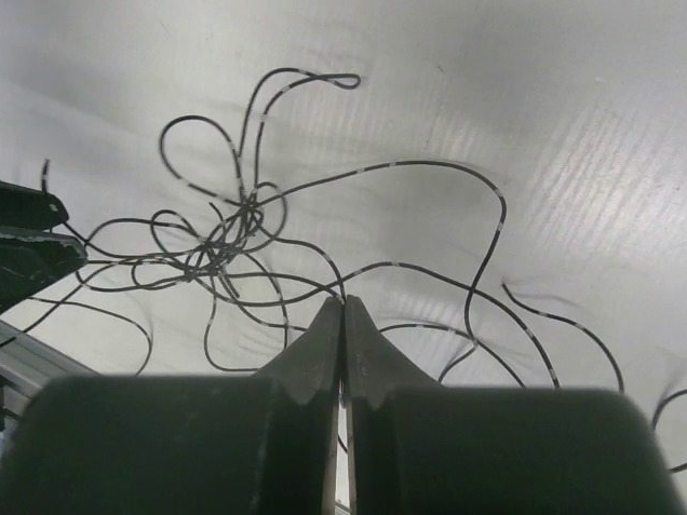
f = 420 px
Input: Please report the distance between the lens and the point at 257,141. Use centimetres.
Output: 19.9
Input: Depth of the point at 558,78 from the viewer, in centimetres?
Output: 15.7
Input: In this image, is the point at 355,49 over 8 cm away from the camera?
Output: Yep.
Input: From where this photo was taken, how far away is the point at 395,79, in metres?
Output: 0.174
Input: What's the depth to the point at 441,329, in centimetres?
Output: 19.6
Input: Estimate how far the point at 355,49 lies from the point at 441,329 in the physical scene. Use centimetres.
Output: 12.9
